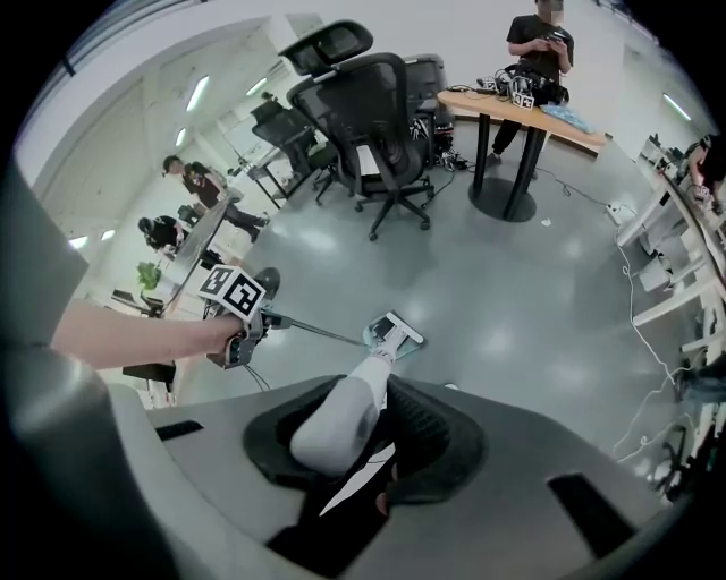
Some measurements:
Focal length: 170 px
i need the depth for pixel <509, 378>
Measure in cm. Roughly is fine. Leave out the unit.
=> 68
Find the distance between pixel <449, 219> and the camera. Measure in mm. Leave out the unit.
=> 1203
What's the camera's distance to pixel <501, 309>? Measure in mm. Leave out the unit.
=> 836
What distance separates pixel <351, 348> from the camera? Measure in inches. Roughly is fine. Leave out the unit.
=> 40
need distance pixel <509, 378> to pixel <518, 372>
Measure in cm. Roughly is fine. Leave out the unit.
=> 6
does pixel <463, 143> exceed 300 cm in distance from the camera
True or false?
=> False.
